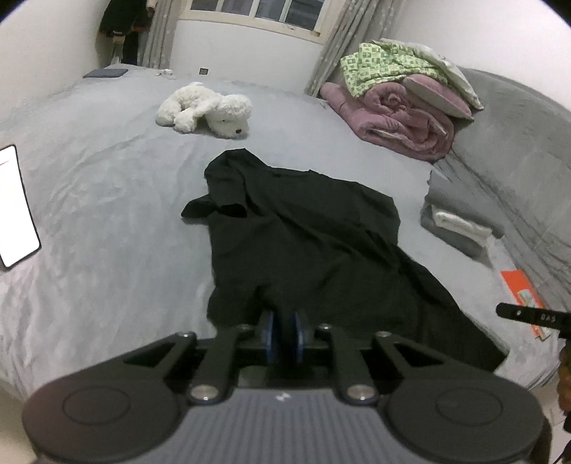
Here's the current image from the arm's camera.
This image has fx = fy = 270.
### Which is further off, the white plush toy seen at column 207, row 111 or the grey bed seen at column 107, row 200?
the white plush toy

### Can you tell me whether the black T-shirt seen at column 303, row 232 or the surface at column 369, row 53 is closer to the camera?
the black T-shirt seen at column 303, row 232

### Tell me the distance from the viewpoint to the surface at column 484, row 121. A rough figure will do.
34 inches

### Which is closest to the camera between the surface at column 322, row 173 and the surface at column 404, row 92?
the surface at column 322, row 173

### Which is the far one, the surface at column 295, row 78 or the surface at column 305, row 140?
the surface at column 295, row 78

